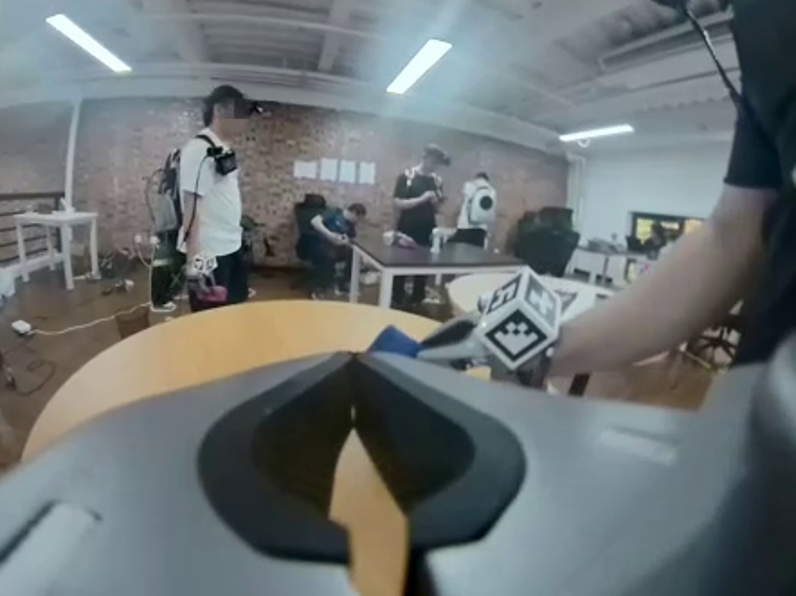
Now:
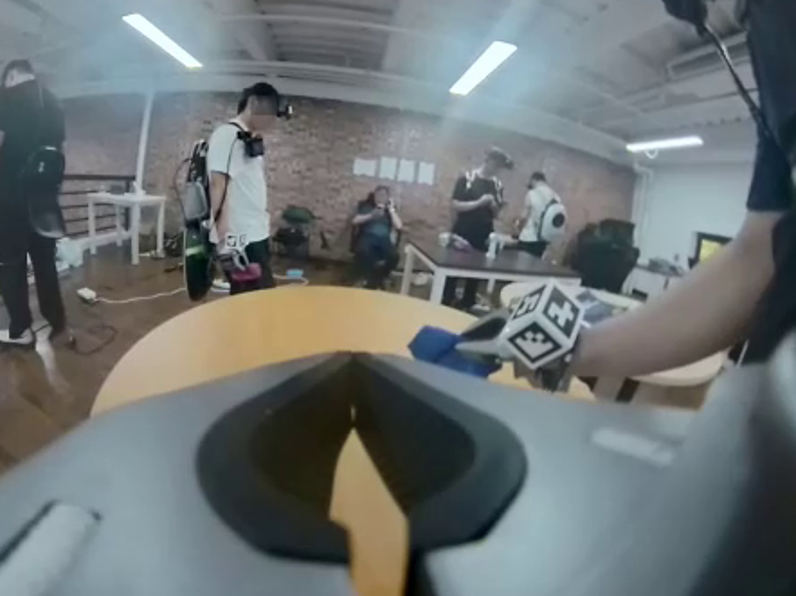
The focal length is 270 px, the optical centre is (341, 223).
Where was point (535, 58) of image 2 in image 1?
[470, 56]
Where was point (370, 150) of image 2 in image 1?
[309, 152]
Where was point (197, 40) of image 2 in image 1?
[125, 42]
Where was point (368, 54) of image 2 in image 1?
[304, 55]
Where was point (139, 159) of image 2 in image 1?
[67, 173]
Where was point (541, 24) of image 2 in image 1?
[475, 22]
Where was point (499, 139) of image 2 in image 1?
[436, 136]
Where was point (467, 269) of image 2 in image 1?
[414, 266]
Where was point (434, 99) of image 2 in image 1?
[372, 99]
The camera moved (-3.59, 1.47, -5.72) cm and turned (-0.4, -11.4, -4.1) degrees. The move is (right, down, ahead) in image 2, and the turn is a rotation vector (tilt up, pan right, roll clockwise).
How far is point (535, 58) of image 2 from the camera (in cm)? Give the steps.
In image 1: (470, 56)
Lens distortion: too large to triangulate
Estimated depth ≈ 231.3 cm
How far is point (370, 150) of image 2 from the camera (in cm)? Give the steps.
In image 1: (309, 152)
Lens distortion: small
Corrected for the turn = (309, 152) rotated by (0.4, 11.4, 4.1) degrees = (368, 150)
Shift in x = 368 - 370 = -2 px, too small to triangulate
Estimated depth ≈ 350.8 cm
